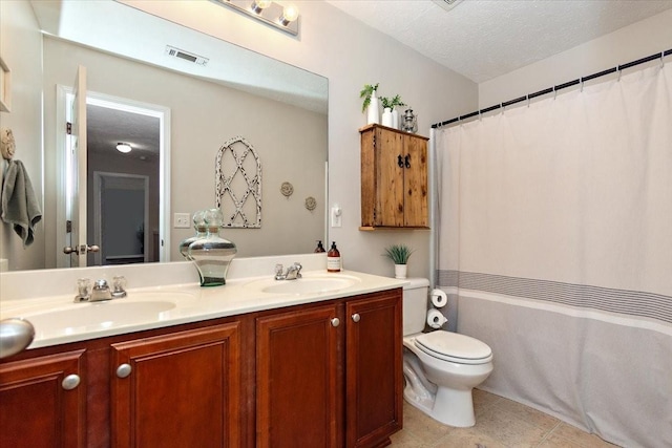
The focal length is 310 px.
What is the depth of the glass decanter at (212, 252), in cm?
137.4
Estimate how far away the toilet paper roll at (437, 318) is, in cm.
220.1
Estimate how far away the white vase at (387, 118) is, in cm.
208.8
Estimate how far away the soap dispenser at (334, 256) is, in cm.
180.0
